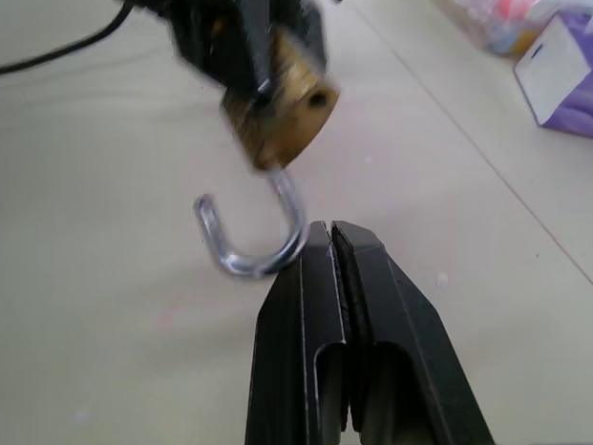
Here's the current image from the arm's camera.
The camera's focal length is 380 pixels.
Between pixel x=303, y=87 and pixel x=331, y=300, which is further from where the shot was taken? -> pixel x=303, y=87
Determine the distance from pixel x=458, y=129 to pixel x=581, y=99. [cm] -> 9.8
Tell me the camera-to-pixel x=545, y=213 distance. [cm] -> 27.0
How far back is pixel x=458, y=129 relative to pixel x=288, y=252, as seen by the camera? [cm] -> 22.8
